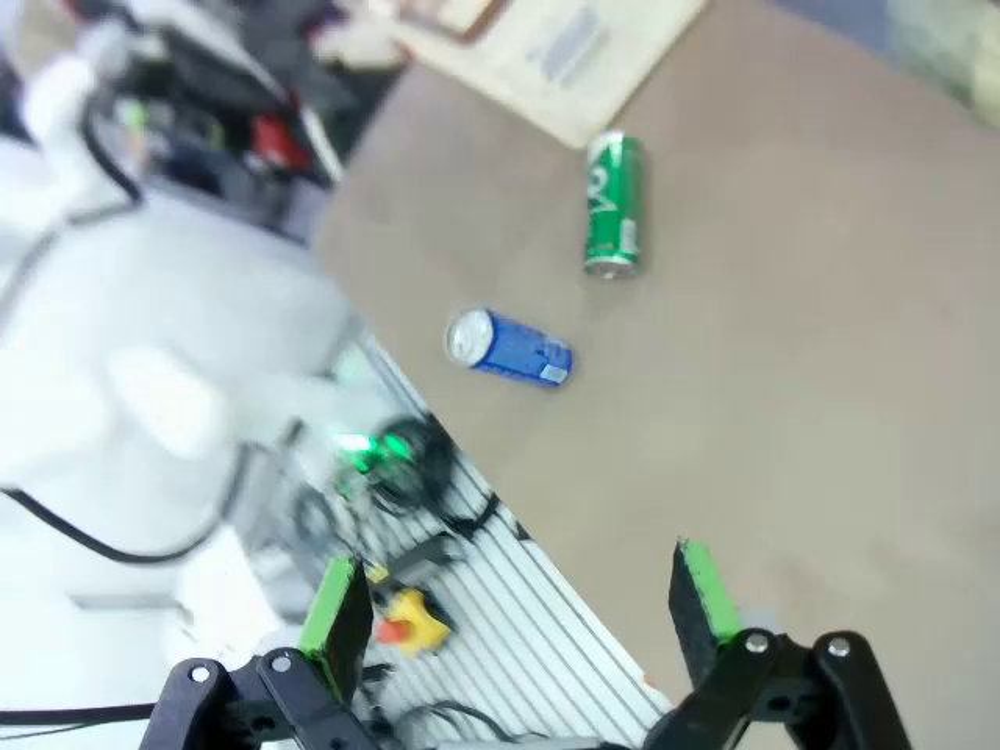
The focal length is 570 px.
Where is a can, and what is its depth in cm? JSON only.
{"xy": [488, 342], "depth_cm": 44.6}
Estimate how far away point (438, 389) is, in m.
0.637
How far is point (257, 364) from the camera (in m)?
1.531
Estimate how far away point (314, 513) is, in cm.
89.5
